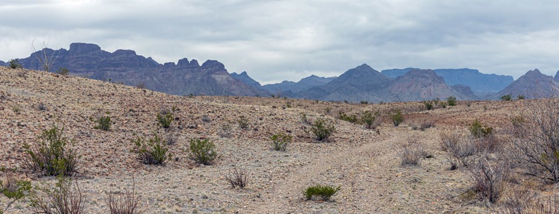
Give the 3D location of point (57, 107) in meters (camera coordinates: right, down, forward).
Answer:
(-11.07, 0.03, 18.23)

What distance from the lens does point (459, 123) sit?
3017 cm

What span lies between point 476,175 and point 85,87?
24.4 m

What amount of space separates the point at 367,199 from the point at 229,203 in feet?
11.7

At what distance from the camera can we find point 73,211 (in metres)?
6.60

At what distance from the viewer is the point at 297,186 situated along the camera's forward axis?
435 inches

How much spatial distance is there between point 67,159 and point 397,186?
9581 millimetres

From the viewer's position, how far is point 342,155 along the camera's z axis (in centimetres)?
1669

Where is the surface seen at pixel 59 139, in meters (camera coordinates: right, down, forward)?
(-6.83, 1.01, 11.31)

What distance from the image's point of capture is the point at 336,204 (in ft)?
29.8

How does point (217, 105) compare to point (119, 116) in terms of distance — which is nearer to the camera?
point (119, 116)

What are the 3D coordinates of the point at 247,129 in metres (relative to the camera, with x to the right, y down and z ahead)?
(-1.83, 1.25, 20.67)

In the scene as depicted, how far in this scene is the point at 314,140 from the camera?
20.6 meters

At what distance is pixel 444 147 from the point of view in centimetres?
1681

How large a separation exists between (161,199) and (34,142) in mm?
6577

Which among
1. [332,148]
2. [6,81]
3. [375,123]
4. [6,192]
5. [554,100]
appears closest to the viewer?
[6,192]

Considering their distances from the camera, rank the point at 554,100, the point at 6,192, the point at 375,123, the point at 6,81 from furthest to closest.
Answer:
the point at 375,123 → the point at 6,81 → the point at 554,100 → the point at 6,192

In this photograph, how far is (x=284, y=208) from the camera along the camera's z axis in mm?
8867

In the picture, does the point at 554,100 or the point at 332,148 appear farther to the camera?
the point at 332,148

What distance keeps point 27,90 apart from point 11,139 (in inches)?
400

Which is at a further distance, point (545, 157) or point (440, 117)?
point (440, 117)

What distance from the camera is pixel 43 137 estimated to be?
12438 millimetres

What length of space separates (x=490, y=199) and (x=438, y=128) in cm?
2043
